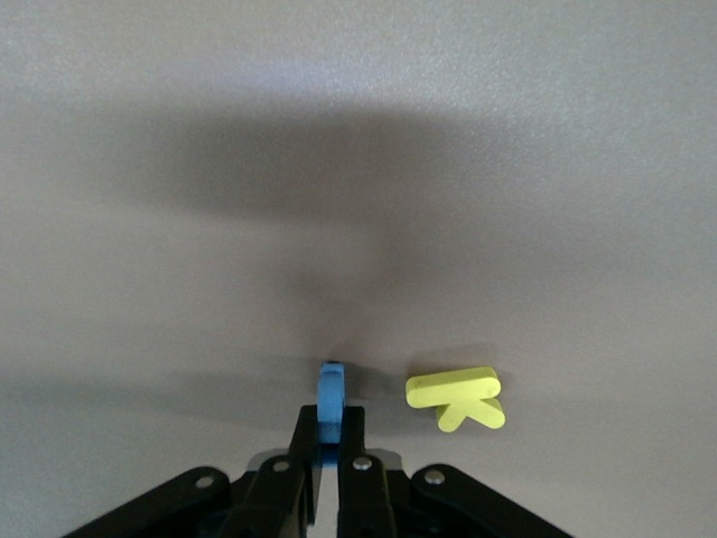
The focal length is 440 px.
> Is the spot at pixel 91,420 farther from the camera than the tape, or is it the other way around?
This photo doesn't show any tape.
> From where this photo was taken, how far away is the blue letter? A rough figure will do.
I'd estimate 14 centimetres.
